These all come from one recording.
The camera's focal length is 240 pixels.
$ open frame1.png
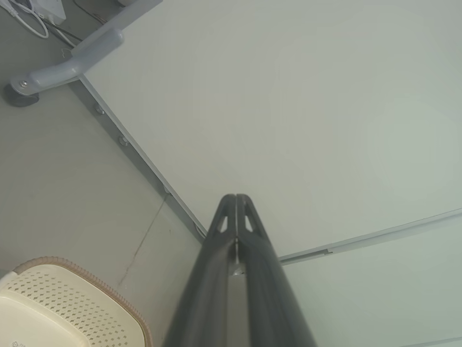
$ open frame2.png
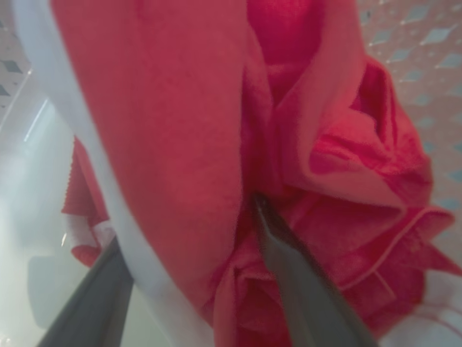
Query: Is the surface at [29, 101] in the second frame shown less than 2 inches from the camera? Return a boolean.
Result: false
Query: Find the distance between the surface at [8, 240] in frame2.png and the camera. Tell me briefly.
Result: Looks like 4.7 inches.
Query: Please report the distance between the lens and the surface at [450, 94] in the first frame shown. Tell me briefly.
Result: Looks like 20.8 inches.
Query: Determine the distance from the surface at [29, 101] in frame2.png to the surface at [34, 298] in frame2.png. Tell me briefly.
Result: roughly 4.5 inches
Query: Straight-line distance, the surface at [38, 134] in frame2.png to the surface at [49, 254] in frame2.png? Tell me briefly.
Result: Roughly 2.8 inches in a straight line.
